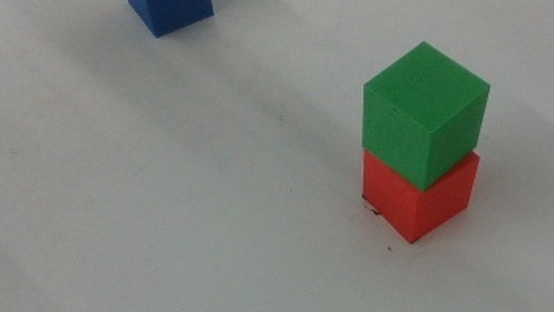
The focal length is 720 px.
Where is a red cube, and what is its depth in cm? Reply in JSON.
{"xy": [413, 210], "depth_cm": 43.5}
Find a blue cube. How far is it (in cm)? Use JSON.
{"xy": [172, 4], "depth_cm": 54.0}
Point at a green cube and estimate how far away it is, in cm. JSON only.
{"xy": [425, 96], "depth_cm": 38.2}
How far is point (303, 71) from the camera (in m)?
0.539
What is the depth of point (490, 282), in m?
0.449
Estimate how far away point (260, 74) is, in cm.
53.6
